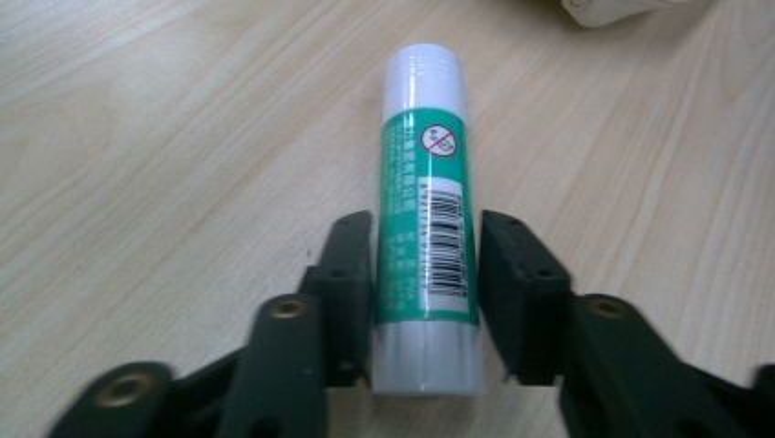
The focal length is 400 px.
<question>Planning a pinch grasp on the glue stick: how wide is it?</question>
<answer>About 20 millimeters.</answer>
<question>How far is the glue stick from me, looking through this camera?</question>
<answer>The camera is 76 millimeters from the glue stick.</answer>
